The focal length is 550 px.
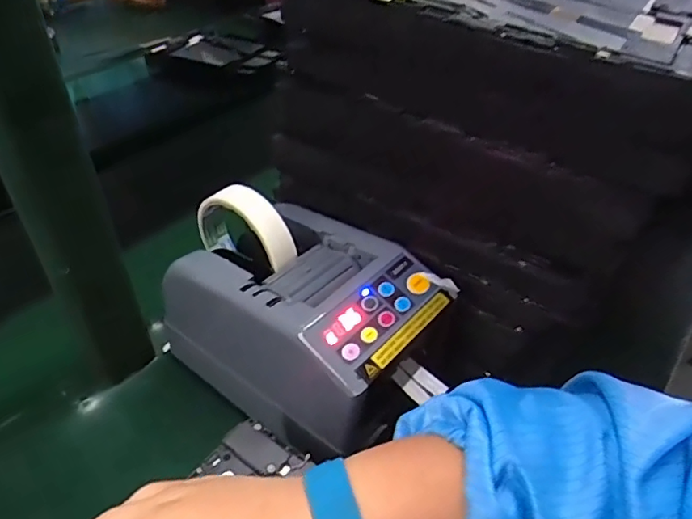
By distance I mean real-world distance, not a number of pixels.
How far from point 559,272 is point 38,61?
32.6 cm

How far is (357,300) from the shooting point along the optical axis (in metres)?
0.336

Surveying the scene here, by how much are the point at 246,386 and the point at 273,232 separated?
0.376 feet

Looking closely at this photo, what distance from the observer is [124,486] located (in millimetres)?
371

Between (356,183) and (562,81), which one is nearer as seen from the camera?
(562,81)

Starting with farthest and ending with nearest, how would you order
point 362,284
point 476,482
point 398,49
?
point 362,284, point 398,49, point 476,482

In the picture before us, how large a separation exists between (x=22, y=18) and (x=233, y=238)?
204mm

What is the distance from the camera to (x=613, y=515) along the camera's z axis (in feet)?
0.826

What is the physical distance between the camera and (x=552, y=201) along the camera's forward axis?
1.015ft

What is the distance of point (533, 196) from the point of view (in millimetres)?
313

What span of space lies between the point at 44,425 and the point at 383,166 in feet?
1.057

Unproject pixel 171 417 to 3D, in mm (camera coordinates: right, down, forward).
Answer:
(-133, 120, 420)

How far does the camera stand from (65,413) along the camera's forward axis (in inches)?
16.82

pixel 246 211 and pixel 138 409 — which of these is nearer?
pixel 246 211

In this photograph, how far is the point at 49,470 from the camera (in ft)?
1.264

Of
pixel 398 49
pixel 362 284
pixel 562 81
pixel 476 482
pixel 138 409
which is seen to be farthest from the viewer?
pixel 138 409

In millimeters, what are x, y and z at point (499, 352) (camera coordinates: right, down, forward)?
(110, 66, 396)

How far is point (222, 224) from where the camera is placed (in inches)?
17.11

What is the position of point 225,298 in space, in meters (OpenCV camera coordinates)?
(-0.077, 0.025, 0.351)

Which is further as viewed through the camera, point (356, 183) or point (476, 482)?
point (356, 183)

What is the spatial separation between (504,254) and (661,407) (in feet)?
0.401

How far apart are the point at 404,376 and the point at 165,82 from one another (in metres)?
0.978

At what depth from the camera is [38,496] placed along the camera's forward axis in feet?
1.204
